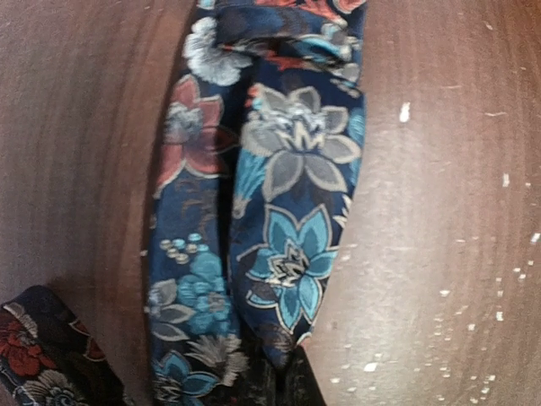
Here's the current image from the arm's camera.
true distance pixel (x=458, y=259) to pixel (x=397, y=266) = 1.2 inches
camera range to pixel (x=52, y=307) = 3.0 inches
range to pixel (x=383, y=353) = 4.0 inches
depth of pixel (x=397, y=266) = 4.0 inches
